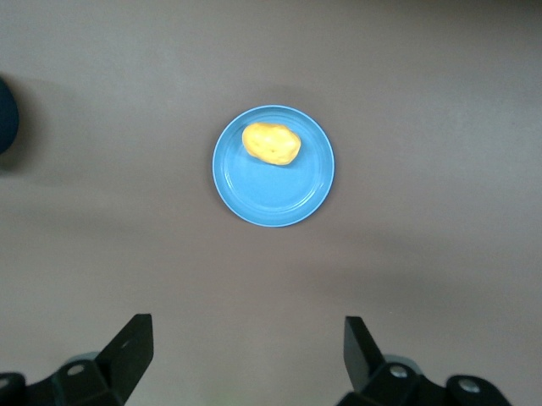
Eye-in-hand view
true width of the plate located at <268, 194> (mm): 198
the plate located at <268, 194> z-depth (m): 0.554
